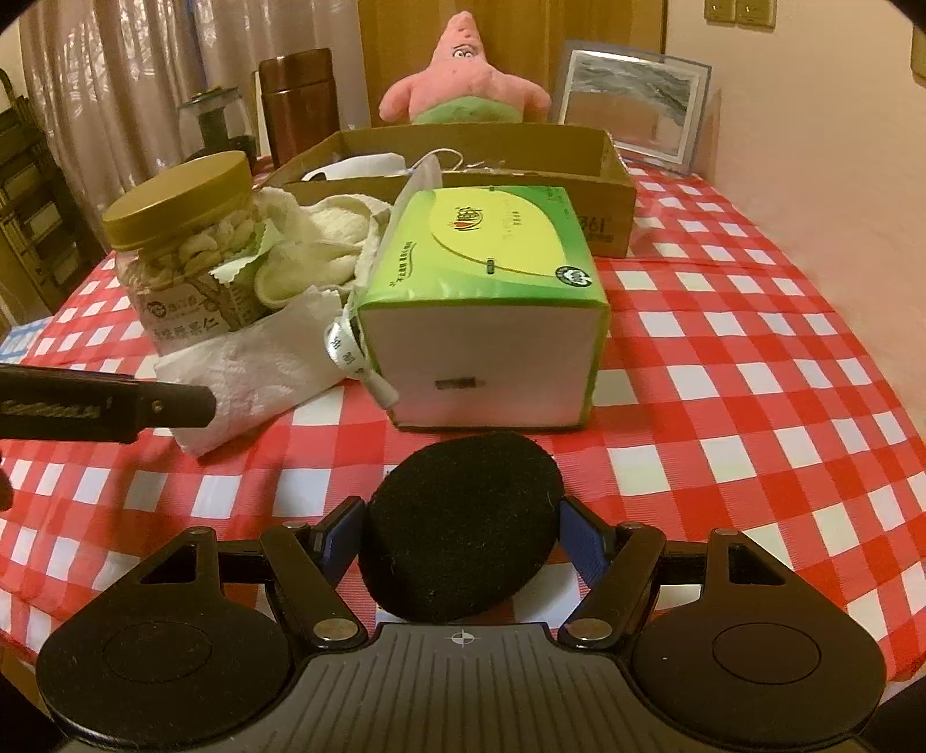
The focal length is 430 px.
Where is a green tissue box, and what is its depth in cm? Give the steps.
Location: (486, 278)
Edge pixels: (359, 288), (608, 329)
Apparent size = sqrt((608 - 359)^2 + (329 - 288)^2) = 252 px
Real size: about 10.2 cm
Distance = focal length * real size / apparent size = 430 * 10.2 / 252 = 17.4 cm
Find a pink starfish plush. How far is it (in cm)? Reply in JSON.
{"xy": [463, 80], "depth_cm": 45.5}
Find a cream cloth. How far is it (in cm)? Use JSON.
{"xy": [324, 244], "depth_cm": 26.0}
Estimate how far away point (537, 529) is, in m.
0.130
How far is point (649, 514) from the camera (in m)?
0.180
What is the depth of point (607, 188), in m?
0.286
